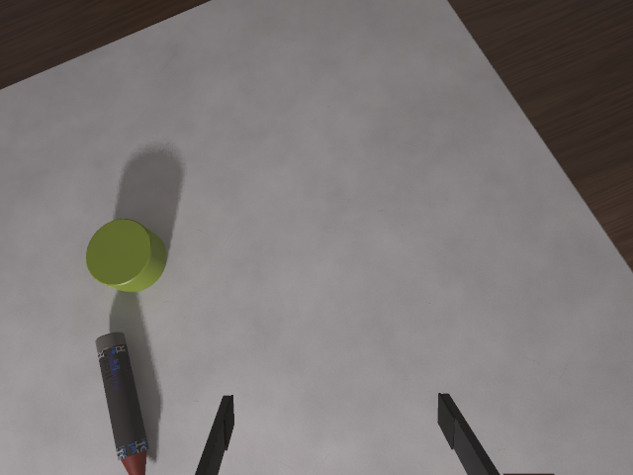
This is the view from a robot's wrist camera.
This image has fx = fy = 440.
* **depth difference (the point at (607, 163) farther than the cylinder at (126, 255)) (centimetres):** 66
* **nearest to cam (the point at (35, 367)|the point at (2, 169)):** point at (35, 367)
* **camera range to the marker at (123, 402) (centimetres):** 27
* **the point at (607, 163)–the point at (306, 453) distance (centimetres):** 96
